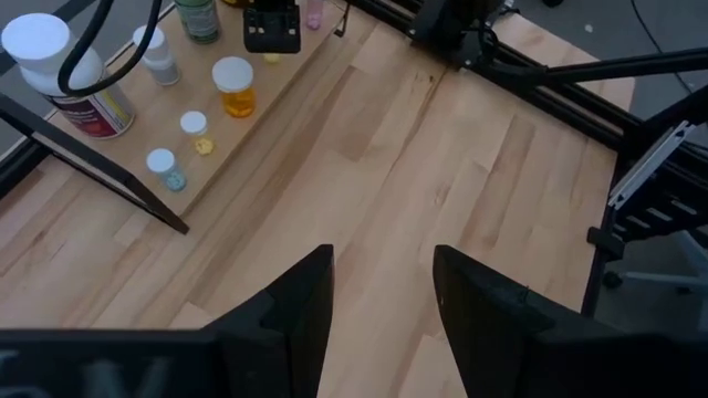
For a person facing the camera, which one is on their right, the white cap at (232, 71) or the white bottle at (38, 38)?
The white bottle

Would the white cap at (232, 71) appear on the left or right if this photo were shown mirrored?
Right

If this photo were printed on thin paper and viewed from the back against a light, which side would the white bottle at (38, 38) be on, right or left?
Right

